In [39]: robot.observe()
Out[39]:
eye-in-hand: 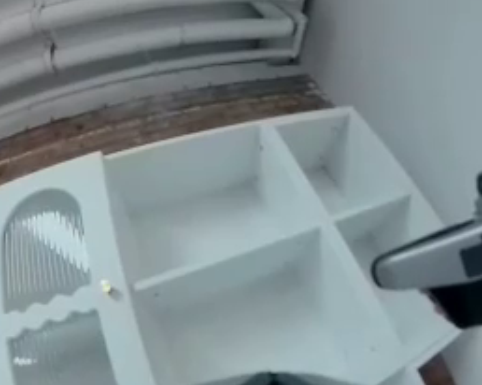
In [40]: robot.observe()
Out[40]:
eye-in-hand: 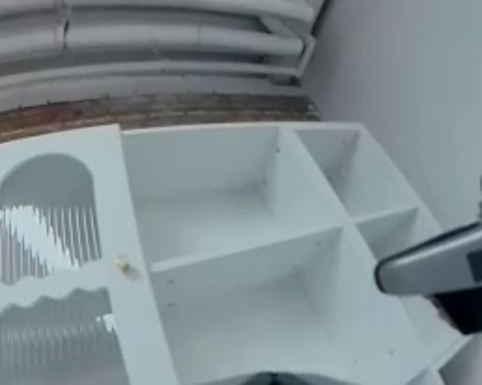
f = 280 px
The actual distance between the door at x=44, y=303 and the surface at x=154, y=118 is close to 94.2 cm.
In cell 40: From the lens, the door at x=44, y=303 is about 33.9 cm away.
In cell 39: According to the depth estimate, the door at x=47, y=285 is 45.7 cm from the camera.
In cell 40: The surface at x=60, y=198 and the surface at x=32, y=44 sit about 80.1 cm from each other.
